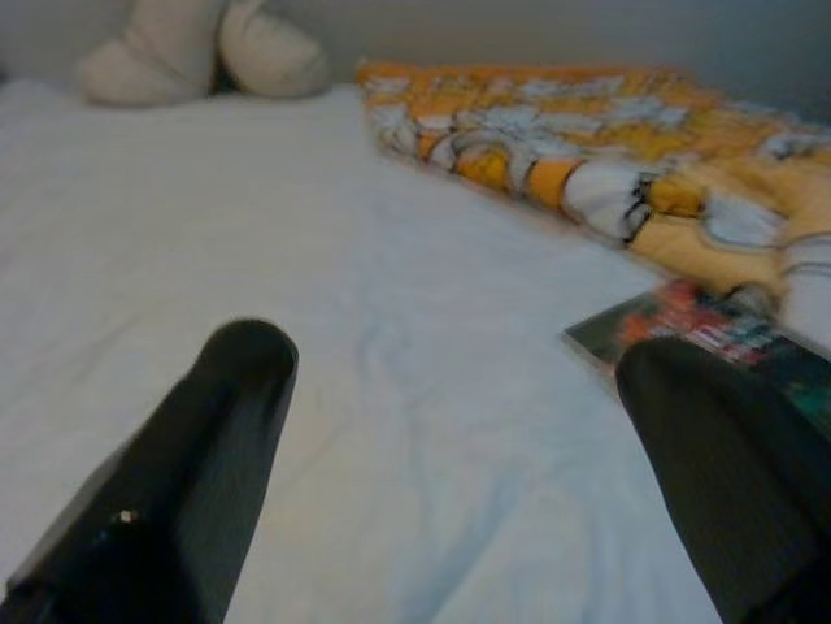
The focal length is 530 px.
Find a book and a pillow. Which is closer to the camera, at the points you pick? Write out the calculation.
Book: pixel (679, 308), depth ≈ 43.8 cm
Pillow: pixel (162, 59), depth ≈ 97.8 cm
Depths: 43.8 < 97.8
Closer to the camera: book
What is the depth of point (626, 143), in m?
0.799
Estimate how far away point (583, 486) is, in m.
0.313
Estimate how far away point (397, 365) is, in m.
0.401
